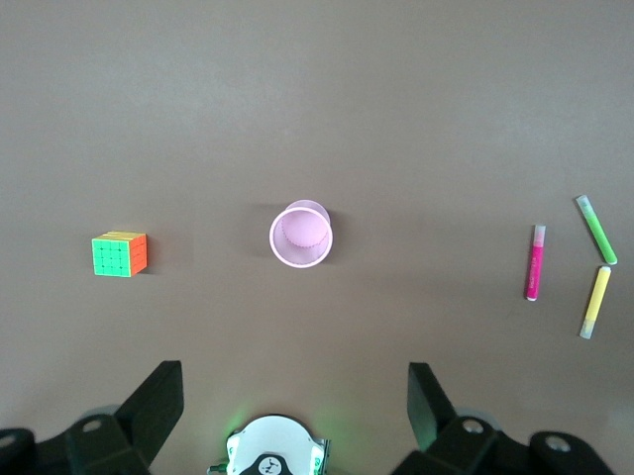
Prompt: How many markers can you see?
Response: Three markers

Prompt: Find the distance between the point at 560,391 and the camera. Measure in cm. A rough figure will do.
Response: 70 centimeters

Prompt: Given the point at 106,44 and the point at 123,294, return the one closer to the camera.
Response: the point at 106,44

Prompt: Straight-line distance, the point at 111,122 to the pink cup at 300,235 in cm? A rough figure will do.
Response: 36 centimeters

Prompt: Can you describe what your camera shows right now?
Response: A puzzle cube, a pale pink cup and pink, green and yellow markers are spread out on a plain grey-brown surface, with black gripper parts and a white device at the bottom edge.

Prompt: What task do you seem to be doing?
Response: Possibly putting markers in the cup

